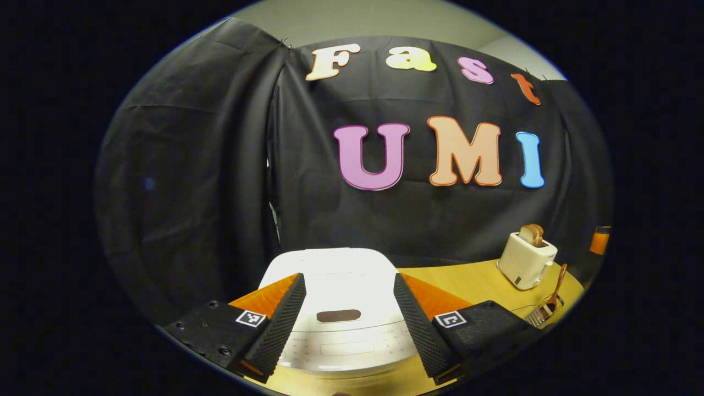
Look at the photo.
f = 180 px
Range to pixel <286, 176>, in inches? approximately 27.1 in
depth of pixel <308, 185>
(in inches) approximately 27.4 in
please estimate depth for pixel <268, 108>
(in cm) approximately 61.2 cm
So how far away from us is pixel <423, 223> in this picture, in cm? approximately 64.0 cm
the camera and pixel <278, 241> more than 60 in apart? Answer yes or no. no
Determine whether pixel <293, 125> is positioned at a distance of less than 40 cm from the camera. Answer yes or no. no
